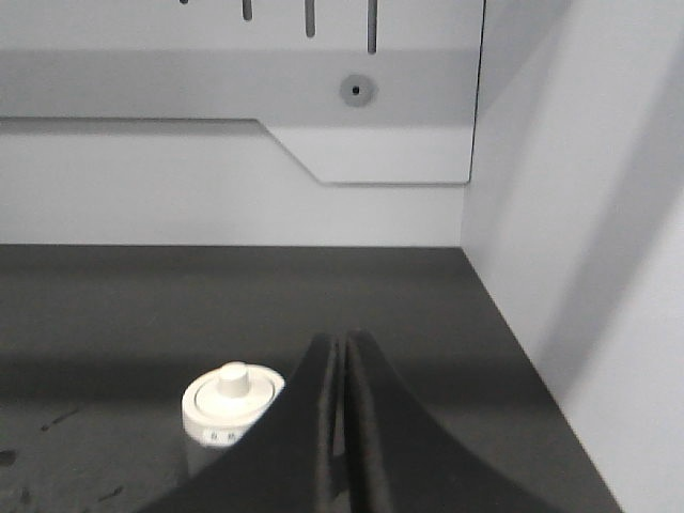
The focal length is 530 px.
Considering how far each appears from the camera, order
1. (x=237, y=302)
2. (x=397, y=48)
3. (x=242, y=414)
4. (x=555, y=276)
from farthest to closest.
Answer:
(x=397, y=48) > (x=237, y=302) > (x=555, y=276) > (x=242, y=414)

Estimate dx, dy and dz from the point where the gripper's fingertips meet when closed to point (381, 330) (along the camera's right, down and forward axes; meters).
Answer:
(0.042, 0.076, 0.489)

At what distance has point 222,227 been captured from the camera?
957mm

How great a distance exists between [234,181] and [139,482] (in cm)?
59.9

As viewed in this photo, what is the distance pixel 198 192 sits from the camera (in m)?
0.937

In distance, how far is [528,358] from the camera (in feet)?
1.827

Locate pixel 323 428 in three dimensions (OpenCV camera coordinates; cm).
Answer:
(-0.3, 2.9, 8.1)

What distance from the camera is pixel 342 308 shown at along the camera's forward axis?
0.661 metres

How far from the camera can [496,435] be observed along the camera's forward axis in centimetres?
44.8

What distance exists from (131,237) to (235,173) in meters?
0.229

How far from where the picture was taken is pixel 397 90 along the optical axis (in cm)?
85.3

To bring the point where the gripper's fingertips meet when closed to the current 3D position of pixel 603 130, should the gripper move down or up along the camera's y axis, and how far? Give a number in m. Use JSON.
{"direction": "up", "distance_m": 0.118}

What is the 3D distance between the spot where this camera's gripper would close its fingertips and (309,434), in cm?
4.2

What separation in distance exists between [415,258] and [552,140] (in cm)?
30.9

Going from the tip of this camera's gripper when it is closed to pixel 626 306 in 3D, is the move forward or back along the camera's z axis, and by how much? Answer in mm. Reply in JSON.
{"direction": "forward", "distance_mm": 275}

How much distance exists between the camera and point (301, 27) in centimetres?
82.1

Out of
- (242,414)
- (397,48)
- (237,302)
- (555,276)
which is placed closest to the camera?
(242,414)

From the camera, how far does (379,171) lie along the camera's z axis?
35.82 inches

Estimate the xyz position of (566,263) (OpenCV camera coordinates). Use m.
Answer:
(0.209, 0.024, 0.504)

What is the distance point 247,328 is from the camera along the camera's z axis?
23.98 inches

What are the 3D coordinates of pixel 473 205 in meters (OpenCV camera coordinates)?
(0.196, -0.049, 0.808)

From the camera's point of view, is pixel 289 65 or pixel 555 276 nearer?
pixel 555 276

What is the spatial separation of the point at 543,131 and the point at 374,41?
36.2 centimetres

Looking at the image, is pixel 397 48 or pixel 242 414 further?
pixel 397 48

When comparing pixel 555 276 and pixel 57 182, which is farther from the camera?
pixel 57 182

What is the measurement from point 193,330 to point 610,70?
48.4cm

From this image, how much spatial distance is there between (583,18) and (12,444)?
61.2cm
